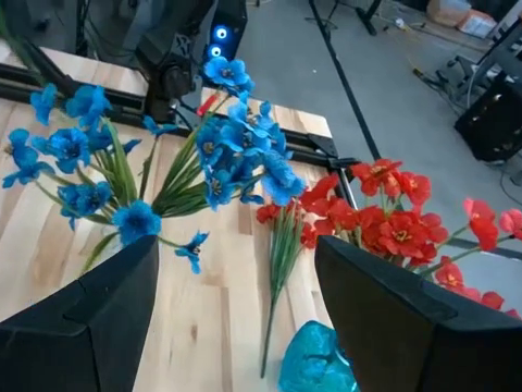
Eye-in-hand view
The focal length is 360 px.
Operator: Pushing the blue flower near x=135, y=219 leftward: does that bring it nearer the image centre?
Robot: No.
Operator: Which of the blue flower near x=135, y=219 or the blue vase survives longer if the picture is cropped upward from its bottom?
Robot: The blue flower.
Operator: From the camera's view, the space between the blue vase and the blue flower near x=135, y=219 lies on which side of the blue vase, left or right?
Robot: Left.
